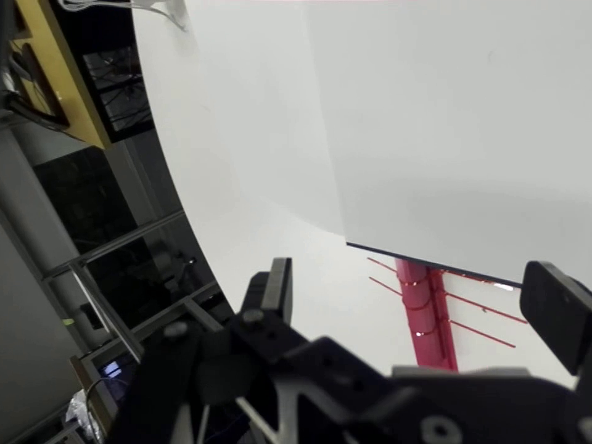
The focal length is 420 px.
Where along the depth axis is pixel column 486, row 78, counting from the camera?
It's 230 mm away.
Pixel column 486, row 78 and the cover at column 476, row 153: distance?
Somewhere around 45 mm.
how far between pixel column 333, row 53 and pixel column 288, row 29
Just about 47 mm.
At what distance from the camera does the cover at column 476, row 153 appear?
Approximately 254 mm.
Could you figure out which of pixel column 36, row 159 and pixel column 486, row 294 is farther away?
That's pixel column 36, row 159.
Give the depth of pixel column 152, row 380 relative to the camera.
92 mm.
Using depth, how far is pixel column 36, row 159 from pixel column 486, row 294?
That's roughly 4462 mm.
